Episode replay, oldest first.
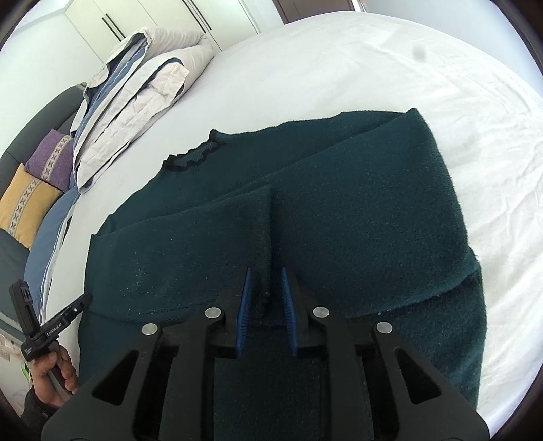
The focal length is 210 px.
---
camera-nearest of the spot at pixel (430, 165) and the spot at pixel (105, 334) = spot at pixel (430, 165)
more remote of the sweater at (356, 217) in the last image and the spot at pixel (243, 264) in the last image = spot at pixel (243, 264) in the last image
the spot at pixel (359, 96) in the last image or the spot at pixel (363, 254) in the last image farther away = spot at pixel (359, 96) in the last image
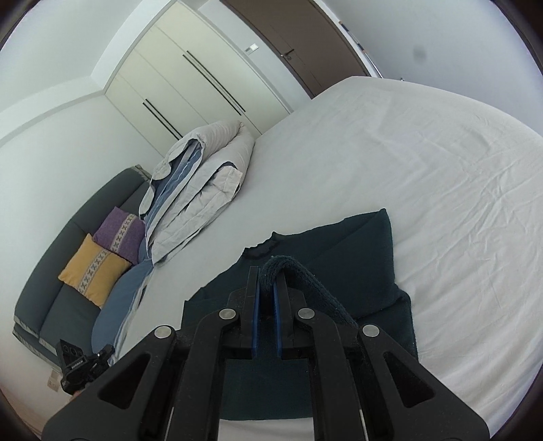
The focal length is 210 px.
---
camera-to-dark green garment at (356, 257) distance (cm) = 28.0
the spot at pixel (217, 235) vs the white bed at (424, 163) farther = spot at pixel (217, 235)
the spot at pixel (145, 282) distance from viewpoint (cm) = 96.3
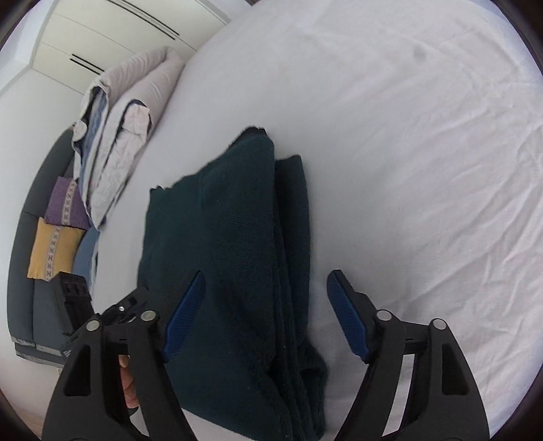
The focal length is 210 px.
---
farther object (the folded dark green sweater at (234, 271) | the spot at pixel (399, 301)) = folded dark green sweater at (234, 271)
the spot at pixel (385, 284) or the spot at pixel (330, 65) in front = spot at pixel (385, 284)
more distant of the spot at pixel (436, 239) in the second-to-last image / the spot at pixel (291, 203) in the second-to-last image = spot at pixel (291, 203) in the second-to-last image
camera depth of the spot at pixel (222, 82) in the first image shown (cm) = 45.4
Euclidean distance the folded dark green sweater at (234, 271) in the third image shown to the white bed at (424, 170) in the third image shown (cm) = 14.2
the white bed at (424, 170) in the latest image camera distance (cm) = 10.1
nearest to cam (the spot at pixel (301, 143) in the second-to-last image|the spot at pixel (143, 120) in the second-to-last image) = spot at pixel (301, 143) in the second-to-last image
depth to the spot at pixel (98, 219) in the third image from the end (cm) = 38.2
